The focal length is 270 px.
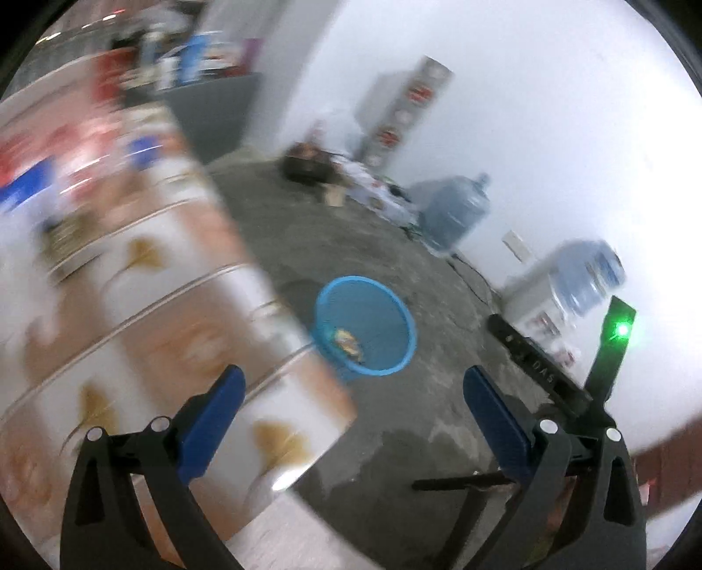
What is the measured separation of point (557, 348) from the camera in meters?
1.278

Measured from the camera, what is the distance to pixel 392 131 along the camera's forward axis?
117.3 centimetres

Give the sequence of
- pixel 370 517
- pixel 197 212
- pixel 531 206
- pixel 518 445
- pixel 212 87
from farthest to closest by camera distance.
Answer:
pixel 531 206
pixel 212 87
pixel 370 517
pixel 197 212
pixel 518 445

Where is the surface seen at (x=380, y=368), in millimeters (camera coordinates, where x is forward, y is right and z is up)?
(698, 76, -193)

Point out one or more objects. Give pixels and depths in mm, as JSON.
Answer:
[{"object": "patterned table", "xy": [145, 333], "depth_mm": 156}]

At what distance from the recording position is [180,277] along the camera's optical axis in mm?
192

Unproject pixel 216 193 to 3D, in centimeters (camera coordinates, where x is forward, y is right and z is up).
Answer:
(89.6, -51.6, 39.0)

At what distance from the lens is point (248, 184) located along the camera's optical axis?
3.288ft

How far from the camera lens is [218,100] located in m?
0.716

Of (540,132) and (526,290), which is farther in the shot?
(526,290)

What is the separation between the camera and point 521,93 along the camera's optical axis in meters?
0.848

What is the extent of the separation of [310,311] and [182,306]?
64.6cm

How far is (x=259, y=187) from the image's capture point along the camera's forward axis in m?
1.017

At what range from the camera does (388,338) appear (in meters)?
0.735

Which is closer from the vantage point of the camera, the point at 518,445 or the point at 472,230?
the point at 518,445

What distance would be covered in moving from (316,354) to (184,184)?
0.236 metres

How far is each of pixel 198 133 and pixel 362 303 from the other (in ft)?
2.841

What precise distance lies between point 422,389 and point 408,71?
61.88 inches
